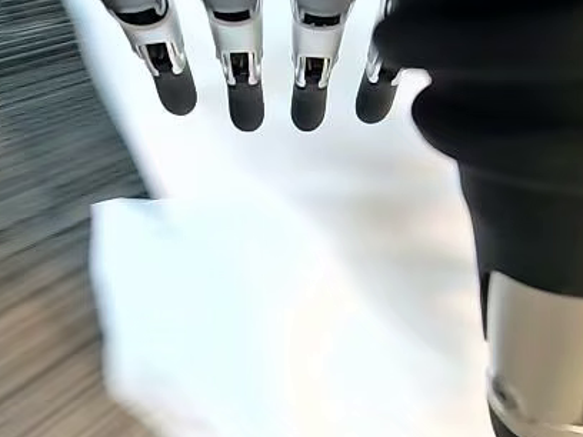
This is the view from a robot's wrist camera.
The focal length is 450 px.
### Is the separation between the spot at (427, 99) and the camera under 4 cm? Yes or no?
No

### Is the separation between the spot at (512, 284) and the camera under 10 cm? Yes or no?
Yes

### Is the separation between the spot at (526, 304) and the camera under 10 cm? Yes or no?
Yes

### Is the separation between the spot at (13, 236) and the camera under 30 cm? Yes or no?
No

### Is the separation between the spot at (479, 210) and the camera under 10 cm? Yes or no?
Yes

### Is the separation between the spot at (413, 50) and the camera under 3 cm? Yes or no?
No

